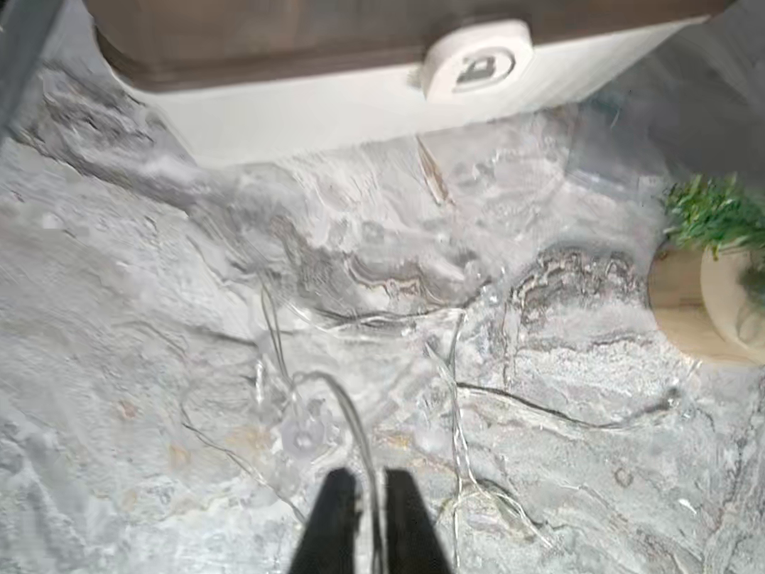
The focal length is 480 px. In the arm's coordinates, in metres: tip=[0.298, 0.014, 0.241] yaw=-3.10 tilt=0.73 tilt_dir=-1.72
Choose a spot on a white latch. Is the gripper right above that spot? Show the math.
White latch: at (480, 56)
Spot straight below the gripper: (317, 405)
Gap right in the image ≈ 0.061 m
Gap up in the image ≈ 0.150 m
Image right, in the arm's axes = (cos(yaw), sin(yaw)) = (cos(-3.10), sin(-3.10)) = (-0.999, -0.042)
Image up, in the arm's axes = (-sin(yaw), cos(yaw)) = (0.042, -0.999)
Move = gap right × image right + gap up × image up = 0.061 × (-0.999, -0.042) + 0.150 × (0.042, -0.999) = (-0.055, -0.152) m
Goal = tip + move = (0.298, 0.014) + (-0.055, -0.152) = (0.243, -0.138) m
Distance to move = √((-0.055)² + (-0.152)²) = 0.162 m
Lined up (within 0.02 m)? 0.162 ≥ 0.02, so no
